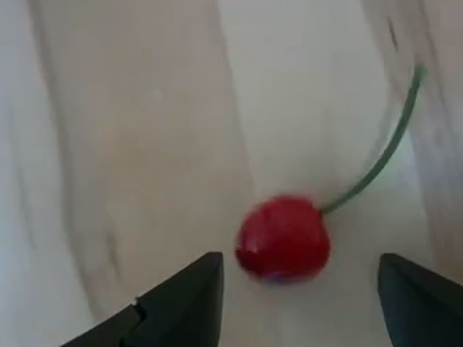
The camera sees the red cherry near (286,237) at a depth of 0.10m.
